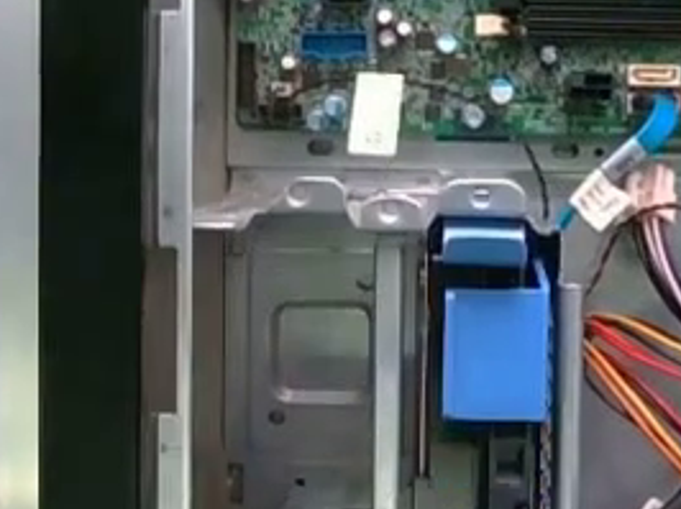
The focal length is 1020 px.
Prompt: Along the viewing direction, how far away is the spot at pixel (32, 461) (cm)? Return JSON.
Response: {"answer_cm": 38.3}

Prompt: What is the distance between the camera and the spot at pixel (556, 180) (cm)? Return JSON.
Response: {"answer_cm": 34.5}

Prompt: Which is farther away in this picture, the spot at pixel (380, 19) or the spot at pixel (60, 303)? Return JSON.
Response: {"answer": "spot at pixel (380, 19)"}

